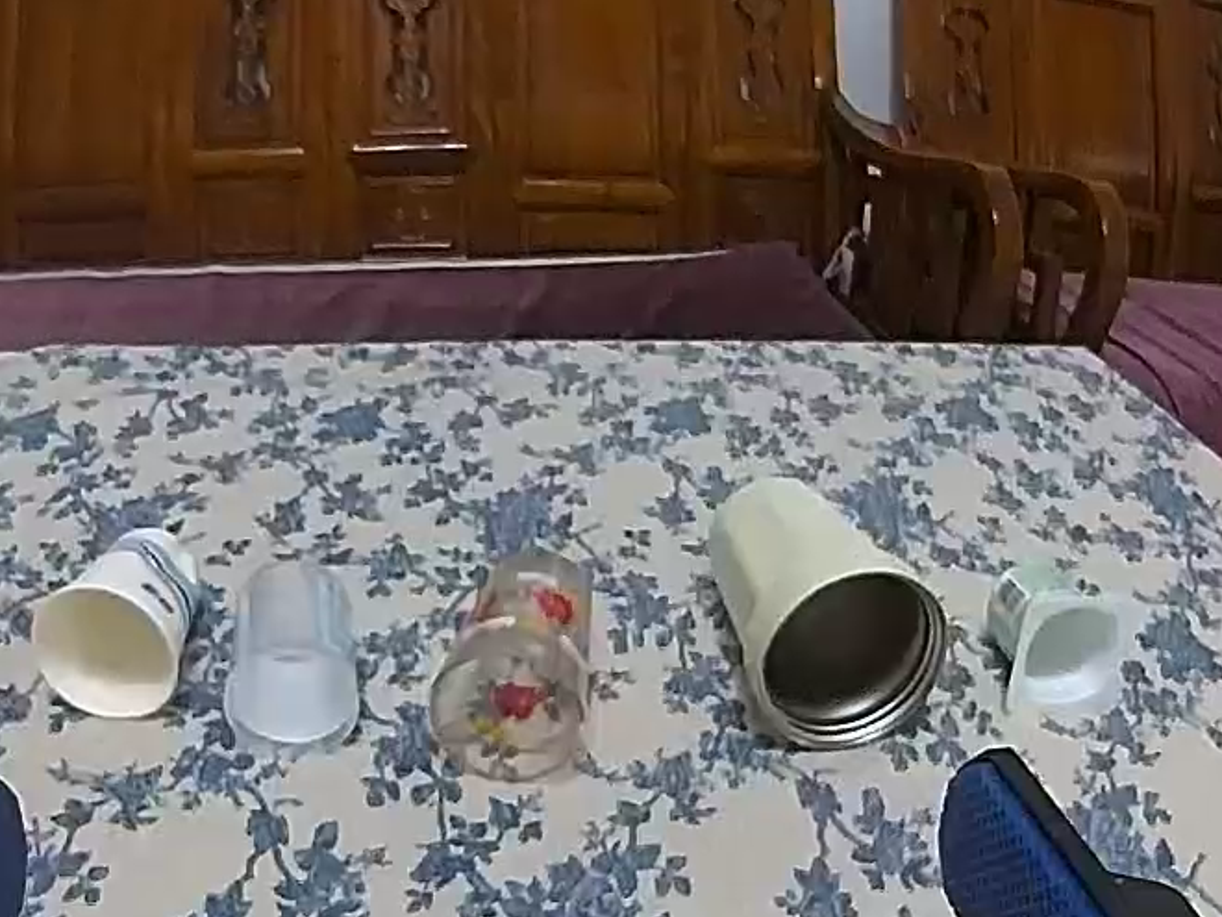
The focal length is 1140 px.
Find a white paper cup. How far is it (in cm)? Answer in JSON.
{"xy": [113, 630], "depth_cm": 49.2}
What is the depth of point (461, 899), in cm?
41.1
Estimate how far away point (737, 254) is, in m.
1.503
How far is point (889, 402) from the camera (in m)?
0.838
